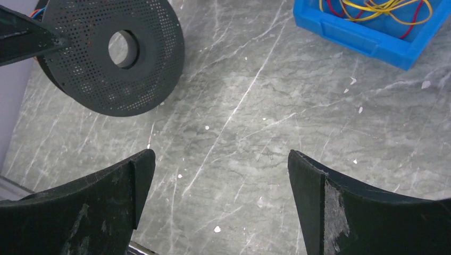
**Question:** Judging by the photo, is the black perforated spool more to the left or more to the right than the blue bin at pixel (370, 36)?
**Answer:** Left.

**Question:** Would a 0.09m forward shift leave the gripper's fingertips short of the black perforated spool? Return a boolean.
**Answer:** True

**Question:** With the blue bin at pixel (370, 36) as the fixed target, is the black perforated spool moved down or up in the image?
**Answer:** Up.

